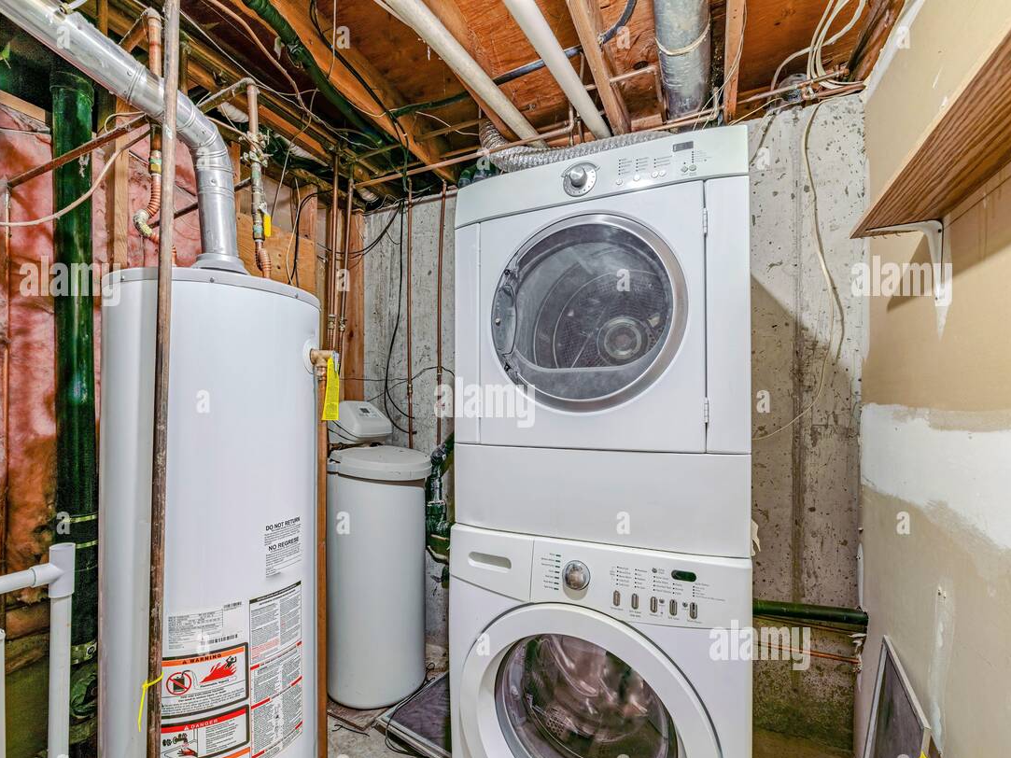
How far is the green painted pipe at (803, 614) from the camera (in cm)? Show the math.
Opposite edges: (752, 609), (867, 621)
Physical size ≈ 39.6 cm
Size in the image = √((867 - 752)² + (621 - 609)²) = 116 px
Focal length ≈ 470 px
Depth = focal length · physical size / size in the image = 470 · 39.6 / 116 = 160.4 cm
